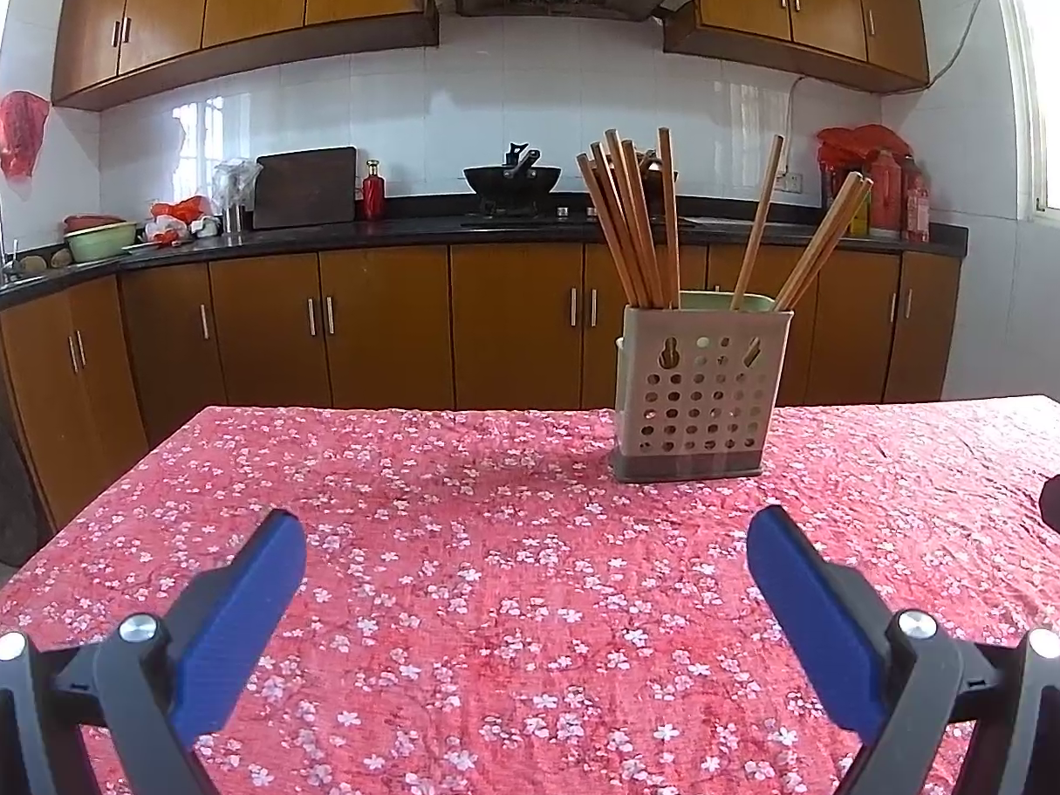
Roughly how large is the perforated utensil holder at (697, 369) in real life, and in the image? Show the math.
Physical span ≈ 15.8 cm
Opposite edges: (696, 479), (707, 293)
Apparent span = √((707 - 696)² + (479 - 293)²) = 186 px
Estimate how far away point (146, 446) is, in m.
1.59
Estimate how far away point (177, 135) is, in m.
1.82
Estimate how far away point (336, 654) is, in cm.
24.4
